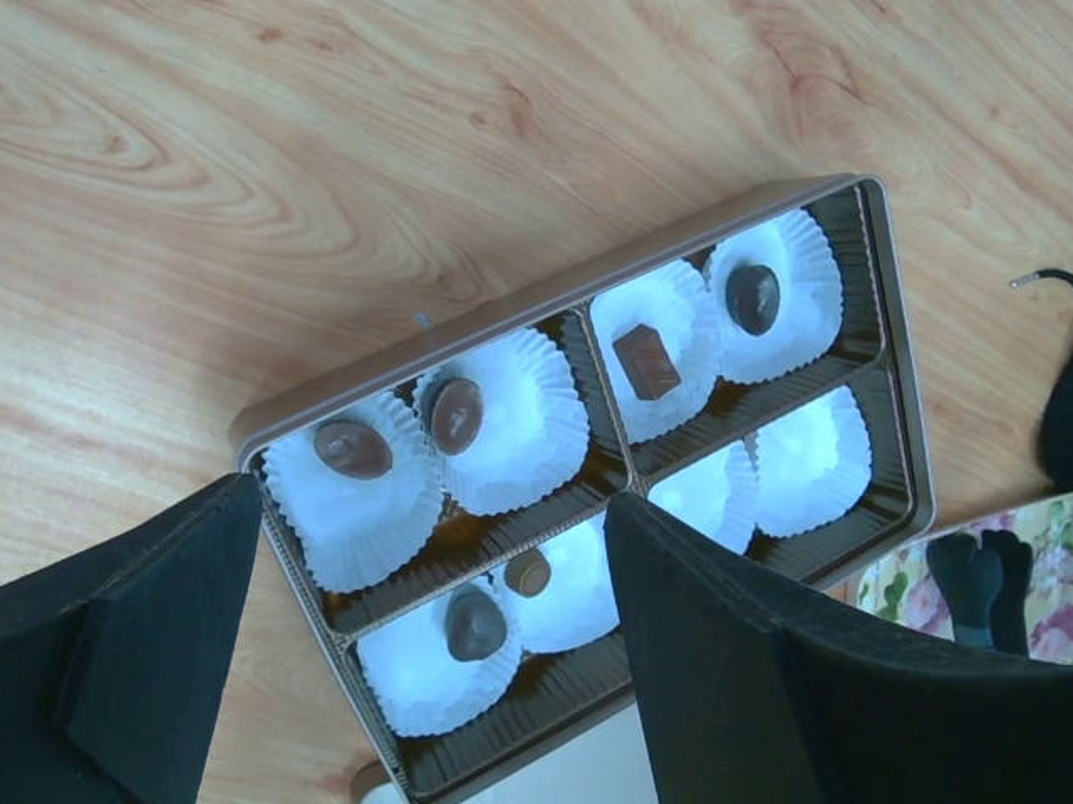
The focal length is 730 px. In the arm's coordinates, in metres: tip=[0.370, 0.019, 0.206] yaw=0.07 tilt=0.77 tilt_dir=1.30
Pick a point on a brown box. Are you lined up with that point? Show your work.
Brown box: pixel (570, 687)
Going straight down, the gripper lands at: (319, 398)
Error right in the picture ≈ 0.131 m
Error up in the picture ≈ -0.157 m
Picture right, in the arm's axes = (cos(yaw), sin(yaw)) = (cos(0.07), sin(0.07)) = (0.998, 0.070)
Picture up, in the arm's axes = (-sin(yaw), cos(yaw)) = (-0.070, 0.998)
Move = error right * picture right + error up * picture up = 0.131 * (0.998, 0.070) + (-0.157) * (-0.070, 0.998) = (0.142, -0.148) m
Goal = tip + move = (0.370, 0.019) + (0.142, -0.148) = (0.512, -0.129) m
Distance to move = sqrt(0.142^2 + (-0.148)^2) = 0.205 m
Lined up (within 0.02 m)? 0.205 >= 0.02, so no
